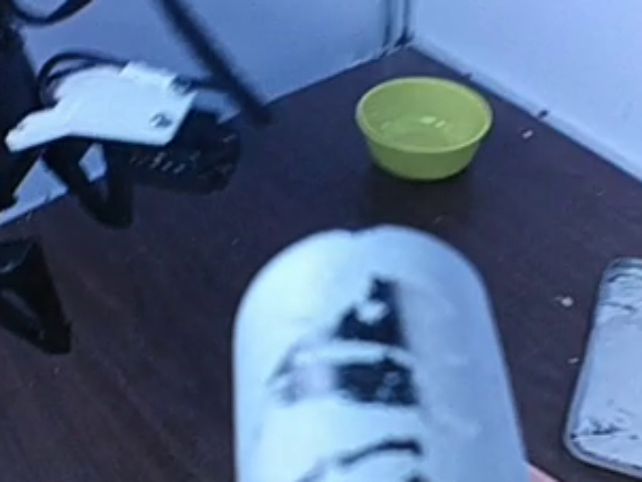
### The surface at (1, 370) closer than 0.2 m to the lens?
No

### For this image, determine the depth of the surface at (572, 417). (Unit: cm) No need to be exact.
44 cm, roughly.

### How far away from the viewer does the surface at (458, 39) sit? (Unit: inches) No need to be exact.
31 in from the camera.

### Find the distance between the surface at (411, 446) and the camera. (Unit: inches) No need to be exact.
The surface at (411, 446) sits about 3 in away.

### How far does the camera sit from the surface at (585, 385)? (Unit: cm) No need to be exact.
46 cm or so.

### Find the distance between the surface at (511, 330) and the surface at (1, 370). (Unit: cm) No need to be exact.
I'd say 37 cm.

